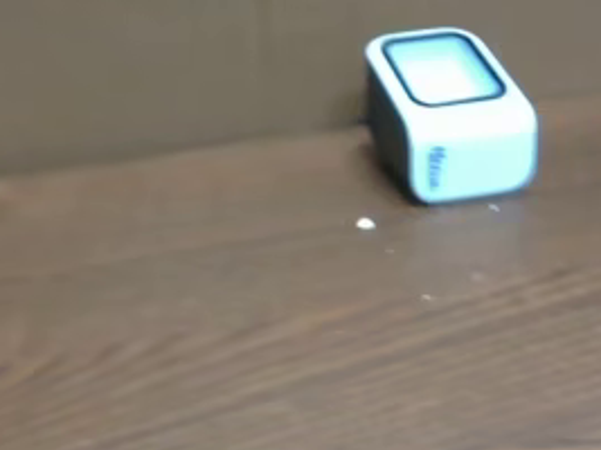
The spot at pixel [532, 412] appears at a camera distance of 14.0 inches.
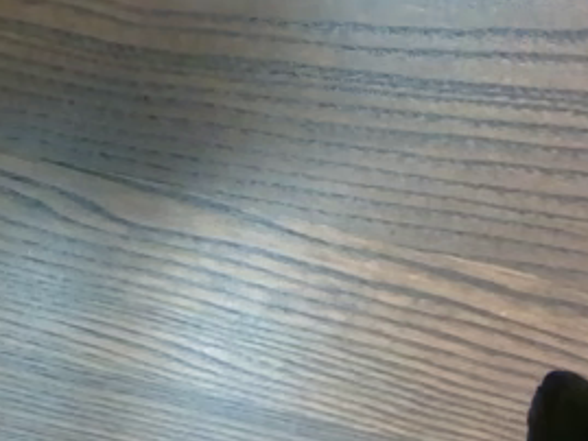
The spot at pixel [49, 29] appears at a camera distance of 7.3 inches.
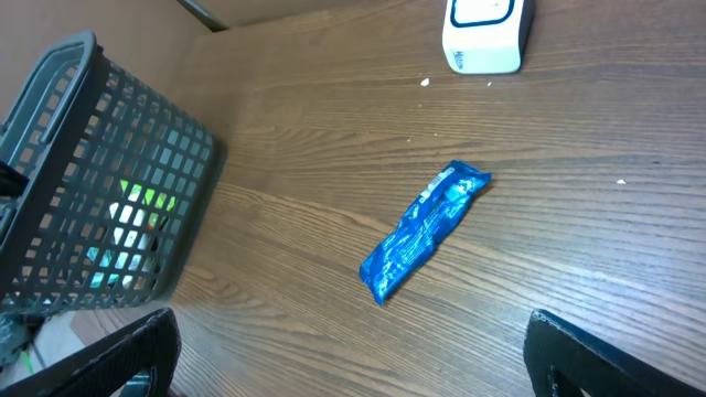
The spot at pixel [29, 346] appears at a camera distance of 110.4 inches.
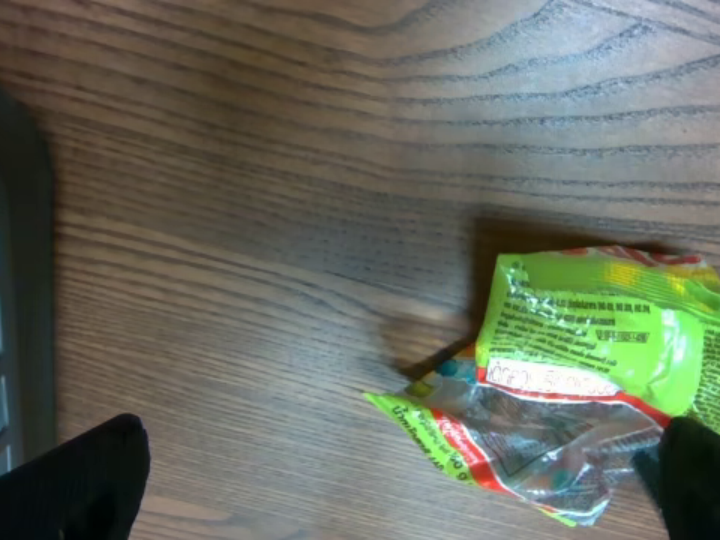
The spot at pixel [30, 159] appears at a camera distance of 8.0 inches.
